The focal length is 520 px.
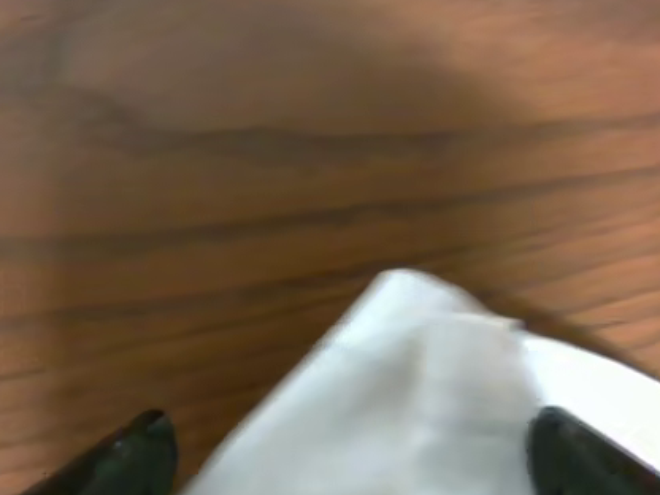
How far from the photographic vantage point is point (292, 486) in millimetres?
103

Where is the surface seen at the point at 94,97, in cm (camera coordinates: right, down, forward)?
(-5.0, -3.2, 11.3)

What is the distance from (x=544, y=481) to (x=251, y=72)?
0.324ft

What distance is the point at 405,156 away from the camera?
0.112 m

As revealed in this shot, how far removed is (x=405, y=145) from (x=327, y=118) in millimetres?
18

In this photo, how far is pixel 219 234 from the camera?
11.1 centimetres

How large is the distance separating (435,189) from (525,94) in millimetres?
30

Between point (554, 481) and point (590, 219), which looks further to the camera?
point (590, 219)

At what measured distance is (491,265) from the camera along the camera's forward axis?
11.1 cm

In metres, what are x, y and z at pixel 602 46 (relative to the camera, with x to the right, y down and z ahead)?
(0.062, -0.045, 0.113)

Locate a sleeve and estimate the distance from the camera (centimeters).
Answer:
[430,395], 10.3 centimeters

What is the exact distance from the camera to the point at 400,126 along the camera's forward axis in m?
0.112

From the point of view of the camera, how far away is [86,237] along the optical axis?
0.111 metres

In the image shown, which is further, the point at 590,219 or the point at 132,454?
the point at 590,219

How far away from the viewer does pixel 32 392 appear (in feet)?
0.360

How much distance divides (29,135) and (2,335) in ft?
0.140

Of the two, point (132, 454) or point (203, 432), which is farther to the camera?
point (203, 432)

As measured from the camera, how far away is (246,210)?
112 mm
